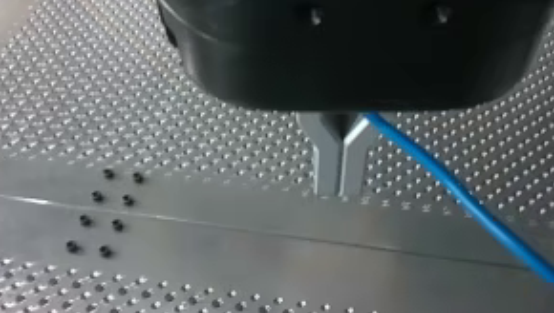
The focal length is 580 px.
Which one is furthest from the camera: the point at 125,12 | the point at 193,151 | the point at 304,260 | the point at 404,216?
the point at 125,12

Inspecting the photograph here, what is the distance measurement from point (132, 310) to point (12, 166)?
216mm

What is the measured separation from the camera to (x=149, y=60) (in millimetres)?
719

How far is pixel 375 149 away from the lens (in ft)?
2.035

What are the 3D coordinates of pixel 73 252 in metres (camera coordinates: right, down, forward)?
(-0.179, 0.085, 0.518)

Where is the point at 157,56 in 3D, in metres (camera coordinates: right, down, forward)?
(-0.147, -0.124, 0.723)

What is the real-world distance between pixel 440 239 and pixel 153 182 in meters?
0.282

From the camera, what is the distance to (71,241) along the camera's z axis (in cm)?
52.2

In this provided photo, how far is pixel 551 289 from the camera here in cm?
50.2

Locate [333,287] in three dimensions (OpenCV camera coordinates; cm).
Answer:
(4.9, 11.3, 49.9)

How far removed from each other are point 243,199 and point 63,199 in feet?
0.560

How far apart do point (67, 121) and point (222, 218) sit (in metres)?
0.219

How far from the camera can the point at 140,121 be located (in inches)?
25.23

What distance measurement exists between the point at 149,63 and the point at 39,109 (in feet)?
0.455

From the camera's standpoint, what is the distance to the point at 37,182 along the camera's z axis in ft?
1.886

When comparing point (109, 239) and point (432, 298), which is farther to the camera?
point (109, 239)

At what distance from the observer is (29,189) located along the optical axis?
22.37 inches

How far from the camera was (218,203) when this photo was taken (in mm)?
561

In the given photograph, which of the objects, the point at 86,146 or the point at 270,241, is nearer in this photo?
the point at 270,241

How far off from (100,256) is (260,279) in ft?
0.470

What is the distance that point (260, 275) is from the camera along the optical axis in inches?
19.87

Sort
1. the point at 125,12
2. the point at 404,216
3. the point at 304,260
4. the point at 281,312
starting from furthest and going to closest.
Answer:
the point at 125,12 > the point at 404,216 > the point at 304,260 > the point at 281,312

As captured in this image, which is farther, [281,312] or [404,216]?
[404,216]
